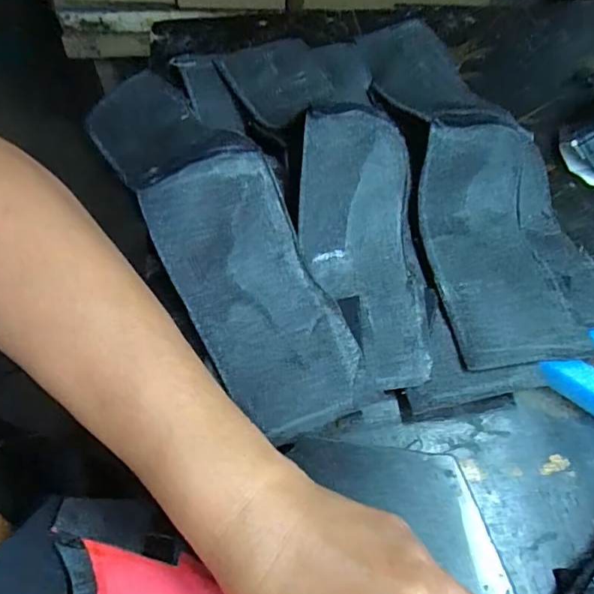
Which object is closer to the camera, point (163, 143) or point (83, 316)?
point (83, 316)

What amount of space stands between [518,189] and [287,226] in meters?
0.19

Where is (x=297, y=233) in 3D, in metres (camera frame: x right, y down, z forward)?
(0.000, -0.045, 0.358)

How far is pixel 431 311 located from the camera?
34.9 centimetres

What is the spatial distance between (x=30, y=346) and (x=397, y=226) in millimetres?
256

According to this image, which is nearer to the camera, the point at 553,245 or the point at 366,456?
the point at 366,456

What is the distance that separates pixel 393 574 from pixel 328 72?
0.41m

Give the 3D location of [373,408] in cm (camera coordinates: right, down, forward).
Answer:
(5.1, 7.5, 33.1)

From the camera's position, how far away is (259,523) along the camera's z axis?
8.05 inches

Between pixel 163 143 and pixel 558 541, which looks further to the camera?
pixel 163 143

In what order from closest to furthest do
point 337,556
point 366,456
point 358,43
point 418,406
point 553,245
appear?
point 337,556 < point 366,456 < point 418,406 < point 553,245 < point 358,43

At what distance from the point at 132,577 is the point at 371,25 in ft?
1.75

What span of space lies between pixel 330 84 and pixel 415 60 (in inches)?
3.74

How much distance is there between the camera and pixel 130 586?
230mm

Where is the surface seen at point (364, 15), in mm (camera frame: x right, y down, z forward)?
(72, -300, 533)

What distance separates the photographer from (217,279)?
0.34 meters

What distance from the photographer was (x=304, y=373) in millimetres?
321

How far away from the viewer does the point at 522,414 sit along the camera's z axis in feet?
1.09

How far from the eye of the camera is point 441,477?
291mm

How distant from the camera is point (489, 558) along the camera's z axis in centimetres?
27.0

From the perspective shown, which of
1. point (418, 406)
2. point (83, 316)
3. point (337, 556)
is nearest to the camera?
point (337, 556)

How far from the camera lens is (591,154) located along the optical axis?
1.401 ft

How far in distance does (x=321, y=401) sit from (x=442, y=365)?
86 mm
